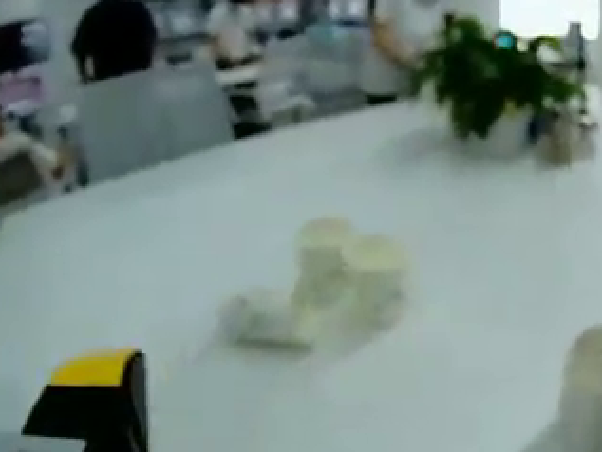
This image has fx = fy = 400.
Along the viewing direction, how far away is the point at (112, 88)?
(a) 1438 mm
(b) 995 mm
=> (b) 995 mm
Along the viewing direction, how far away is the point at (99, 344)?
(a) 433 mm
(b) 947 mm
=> (a) 433 mm
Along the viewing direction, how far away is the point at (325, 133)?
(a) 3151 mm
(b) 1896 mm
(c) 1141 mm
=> (c) 1141 mm
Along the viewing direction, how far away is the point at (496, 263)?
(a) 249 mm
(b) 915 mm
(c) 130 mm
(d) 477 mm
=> (d) 477 mm
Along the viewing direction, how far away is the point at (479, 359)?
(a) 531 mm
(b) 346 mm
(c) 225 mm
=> (b) 346 mm
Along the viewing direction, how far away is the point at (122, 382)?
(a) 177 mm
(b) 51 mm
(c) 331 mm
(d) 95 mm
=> (d) 95 mm
